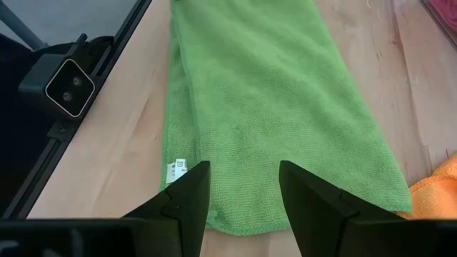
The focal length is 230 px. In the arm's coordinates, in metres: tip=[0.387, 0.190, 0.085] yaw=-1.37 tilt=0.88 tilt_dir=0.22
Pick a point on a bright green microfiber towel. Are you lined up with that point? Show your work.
Bright green microfiber towel: pixel (265, 106)
Where the gripper would land if lowered vertically: (241, 208)
Gap right in the image ≈ 0.027 m
Gap up in the image ≈ 0.100 m
Image right, in the arm's axes = (cos(yaw), sin(yaw)) = (cos(-1.37), sin(-1.37)) = (0.199, -0.980)
Image up, in the arm's axes = (-sin(yaw), cos(yaw)) = (0.980, 0.199)
Move = gap right · image right + gap up · image up = 0.027 · (0.199, -0.980) + 0.100 · (0.980, 0.199) = (0.103, -0.007) m
Target = tip + move = (0.387, 0.190) + (0.103, -0.007) = (0.490, 0.183) m
Distance to move = √(0.103² + (-0.007)²) = 0.103 m
Lined up (within 0.02 m)? 0.103 ≥ 0.02, so no
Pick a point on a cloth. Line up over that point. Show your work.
Cloth: pixel (433, 191)
Where the gripper would land if lowered vertically: (241, 208)
Gap right in the image ≈ 0.158 m
Gap up in the image ≈ 0.012 m
Image right, in the arm's axes = (cos(yaw), sin(yaw)) = (cos(-1.37), sin(-1.37)) = (0.199, -0.980)
Image up, in the arm's axes = (-sin(yaw), cos(yaw)) = (0.980, 0.199)
Move = gap right · image right + gap up · image up = 0.158 · (0.199, -0.980) + 0.012 · (0.980, 0.199) = (0.043, -0.152) m
Target = tip + move = (0.387, 0.190) + (0.043, -0.152) = (0.430, 0.038) m
Distance to move = √(0.043² + (-0.152)²) = 0.158 m
Lined up before moving (within 0.02 m)? 0.158 ≥ 0.02, so no
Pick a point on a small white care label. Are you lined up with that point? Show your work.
Small white care label: pixel (176, 168)
Where the gripper would land if lowered vertically: (241, 208)
Gap right in the image ≈ -0.057 m
Gap up in the image ≈ 0.035 m
Image right, in the arm's axes = (cos(yaw), sin(yaw)) = (cos(-1.37), sin(-1.37)) = (0.199, -0.980)
Image up, in the arm's axes = (-sin(yaw), cos(yaw)) = (0.980, 0.199)
Move = gap right · image right + gap up · image up = -0.057 · (0.199, -0.980) + 0.035 · (0.980, 0.199) = (0.023, 0.063) m
Target = tip + move = (0.387, 0.190) + (0.023, 0.063) = (0.410, 0.253) m
Distance to move = √(0.023² + 0.063²) = 0.067 m
Lined up (within 0.02 m)? 0.067 ≥ 0.02, so no
